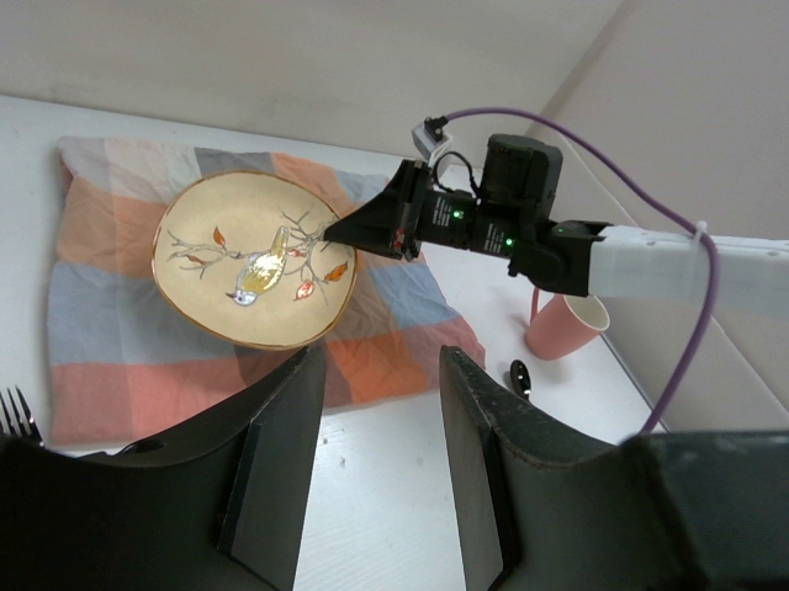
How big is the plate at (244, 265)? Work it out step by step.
Real span ≈ 19.6 cm
Edge pixels: (164, 214), (345, 304)
Apparent span = √((345 - 164)² + (304 - 214)²) = 202 px
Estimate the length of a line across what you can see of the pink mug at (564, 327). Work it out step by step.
Real span ≈ 9.9 cm
Edge pixels: (531, 323), (600, 332)
Apparent span = √((600 - 531)² + (332 - 323)²) = 70 px
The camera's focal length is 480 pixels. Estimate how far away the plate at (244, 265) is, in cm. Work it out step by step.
Distance from the camera = focal length · real span / apparent span = 480 · 19.6 / 202 = 46.6 cm
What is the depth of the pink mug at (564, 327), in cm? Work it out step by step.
Distance from the camera = focal length · real span / apparent span = 480 · 9.9 / 70 = 67.9 cm
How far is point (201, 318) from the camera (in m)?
0.435
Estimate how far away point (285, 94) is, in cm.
70.3
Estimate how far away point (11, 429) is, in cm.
36.2
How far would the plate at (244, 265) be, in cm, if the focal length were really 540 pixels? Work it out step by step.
Distance from the camera = focal length · real span / apparent span = 540 · 19.6 / 202 = 52.4 cm
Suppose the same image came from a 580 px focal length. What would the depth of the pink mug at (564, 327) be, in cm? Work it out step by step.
Distance from the camera = focal length · real span / apparent span = 580 · 9.9 / 70 = 82.0 cm
